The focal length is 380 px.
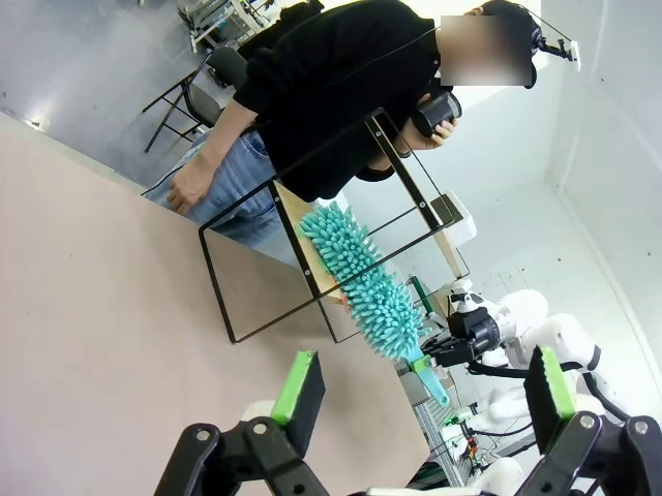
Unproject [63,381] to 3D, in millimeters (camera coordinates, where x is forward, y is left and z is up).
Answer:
(295, 270, -130)

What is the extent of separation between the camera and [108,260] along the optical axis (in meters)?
0.468

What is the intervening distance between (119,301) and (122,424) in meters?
0.176

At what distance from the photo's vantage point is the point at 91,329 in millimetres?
375

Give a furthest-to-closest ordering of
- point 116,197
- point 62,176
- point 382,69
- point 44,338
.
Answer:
point 382,69 > point 116,197 > point 62,176 > point 44,338

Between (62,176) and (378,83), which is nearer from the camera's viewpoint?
(62,176)

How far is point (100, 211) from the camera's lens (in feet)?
1.645

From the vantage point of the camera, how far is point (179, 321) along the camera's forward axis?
1.870 feet

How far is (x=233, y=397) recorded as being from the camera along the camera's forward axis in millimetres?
592

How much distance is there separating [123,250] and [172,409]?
0.252m

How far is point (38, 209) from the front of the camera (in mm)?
369

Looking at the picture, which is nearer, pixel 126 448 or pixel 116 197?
pixel 126 448

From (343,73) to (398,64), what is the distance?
11.8 cm

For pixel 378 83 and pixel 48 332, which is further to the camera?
pixel 378 83

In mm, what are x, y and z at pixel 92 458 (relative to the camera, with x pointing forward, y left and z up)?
(274, 233, -201)

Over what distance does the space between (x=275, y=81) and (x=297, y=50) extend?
80mm

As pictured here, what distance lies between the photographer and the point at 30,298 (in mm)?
304

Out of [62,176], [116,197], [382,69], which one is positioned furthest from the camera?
[382,69]

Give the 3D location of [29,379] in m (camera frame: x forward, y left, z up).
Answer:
(0.254, 0.282, -0.118)

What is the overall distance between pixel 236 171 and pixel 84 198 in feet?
1.279

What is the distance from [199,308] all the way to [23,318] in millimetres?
378

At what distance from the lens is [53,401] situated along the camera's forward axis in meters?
0.269

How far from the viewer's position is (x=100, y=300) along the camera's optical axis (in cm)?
41.7
